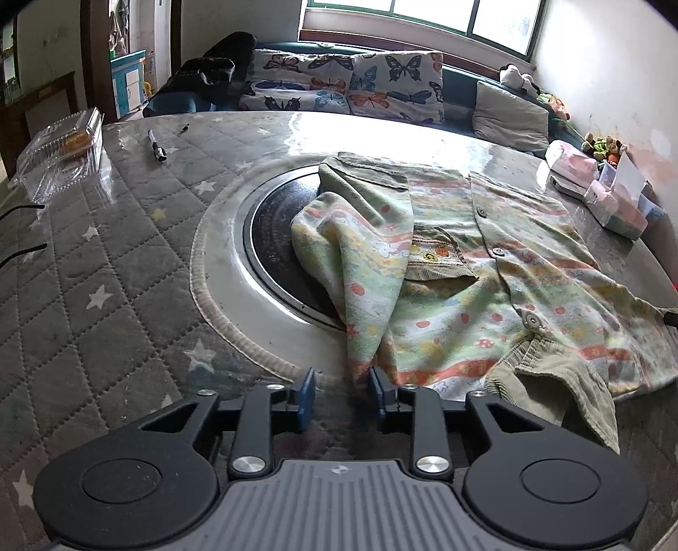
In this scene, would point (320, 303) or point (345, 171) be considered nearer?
point (320, 303)

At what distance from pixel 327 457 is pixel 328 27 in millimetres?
2729

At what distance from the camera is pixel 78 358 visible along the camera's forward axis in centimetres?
15.7

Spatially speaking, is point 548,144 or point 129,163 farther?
point 548,144

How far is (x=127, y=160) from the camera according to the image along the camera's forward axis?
13.21 inches

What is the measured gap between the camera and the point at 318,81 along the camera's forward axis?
4.825 ft

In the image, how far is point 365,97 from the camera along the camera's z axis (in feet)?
5.006

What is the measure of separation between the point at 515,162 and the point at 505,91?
5.616 ft

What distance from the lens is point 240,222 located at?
27.0cm

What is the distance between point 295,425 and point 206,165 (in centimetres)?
34.5

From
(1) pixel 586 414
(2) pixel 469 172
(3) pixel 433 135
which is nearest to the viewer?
(1) pixel 586 414

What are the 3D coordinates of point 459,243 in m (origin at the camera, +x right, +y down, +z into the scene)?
(0.113, -0.052, 0.284)

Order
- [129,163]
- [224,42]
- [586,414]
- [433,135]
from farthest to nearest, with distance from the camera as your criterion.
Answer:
[224,42] > [433,135] > [129,163] > [586,414]

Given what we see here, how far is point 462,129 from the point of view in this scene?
65.48 inches

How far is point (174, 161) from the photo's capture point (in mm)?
337

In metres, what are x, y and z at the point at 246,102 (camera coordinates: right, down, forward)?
(-0.501, -1.038, 1.386)

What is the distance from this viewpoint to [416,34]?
1838 mm

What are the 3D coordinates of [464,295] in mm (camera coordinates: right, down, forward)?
(94, -3, 231)

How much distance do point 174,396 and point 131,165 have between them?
13.49 inches

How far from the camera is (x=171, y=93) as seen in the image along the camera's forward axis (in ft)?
3.324

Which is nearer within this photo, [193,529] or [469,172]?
[193,529]

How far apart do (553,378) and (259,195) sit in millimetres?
304

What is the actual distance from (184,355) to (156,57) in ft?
13.904
